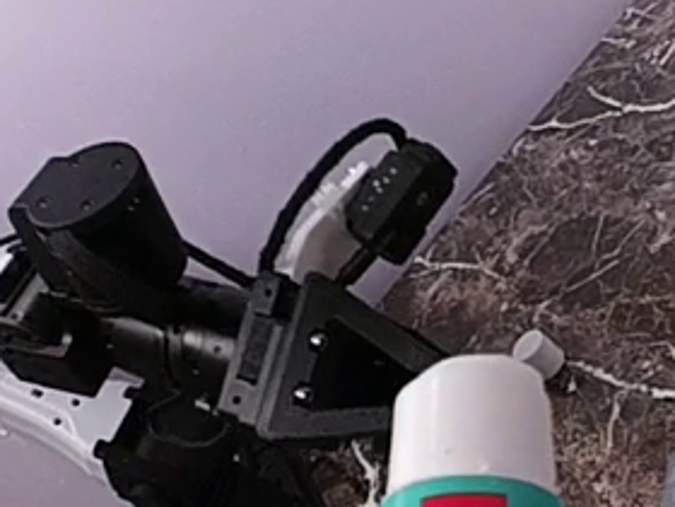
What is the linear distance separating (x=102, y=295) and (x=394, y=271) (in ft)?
1.42

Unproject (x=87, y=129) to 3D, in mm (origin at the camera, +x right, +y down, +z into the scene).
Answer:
(-222, -108, 706)

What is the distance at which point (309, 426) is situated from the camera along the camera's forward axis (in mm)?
307

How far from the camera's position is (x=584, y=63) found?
0.75m

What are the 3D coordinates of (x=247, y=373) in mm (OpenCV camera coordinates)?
(-37, 47, 328)

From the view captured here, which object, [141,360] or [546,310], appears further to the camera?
[546,310]

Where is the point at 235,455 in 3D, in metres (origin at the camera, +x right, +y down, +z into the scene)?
(-0.073, 0.138, 0.561)

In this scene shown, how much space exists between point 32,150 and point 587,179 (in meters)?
0.47

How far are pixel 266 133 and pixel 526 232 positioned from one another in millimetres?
261

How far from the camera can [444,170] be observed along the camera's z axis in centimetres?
37.1

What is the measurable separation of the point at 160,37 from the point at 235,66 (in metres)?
0.07

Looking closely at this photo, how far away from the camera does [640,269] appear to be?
18.83 inches

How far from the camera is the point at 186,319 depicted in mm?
381

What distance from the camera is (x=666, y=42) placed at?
644mm

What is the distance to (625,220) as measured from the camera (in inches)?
20.64

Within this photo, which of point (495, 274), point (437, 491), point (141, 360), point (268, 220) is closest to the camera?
point (437, 491)

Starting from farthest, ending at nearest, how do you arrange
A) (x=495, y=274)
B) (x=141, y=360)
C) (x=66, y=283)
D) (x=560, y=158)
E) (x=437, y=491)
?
(x=560, y=158)
(x=495, y=274)
(x=141, y=360)
(x=66, y=283)
(x=437, y=491)

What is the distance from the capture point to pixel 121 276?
0.35 m

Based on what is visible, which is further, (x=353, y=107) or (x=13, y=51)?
(x=353, y=107)

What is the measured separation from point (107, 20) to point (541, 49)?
1.373 ft

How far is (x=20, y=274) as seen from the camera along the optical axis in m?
0.44

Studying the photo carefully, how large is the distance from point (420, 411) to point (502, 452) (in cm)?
1.3
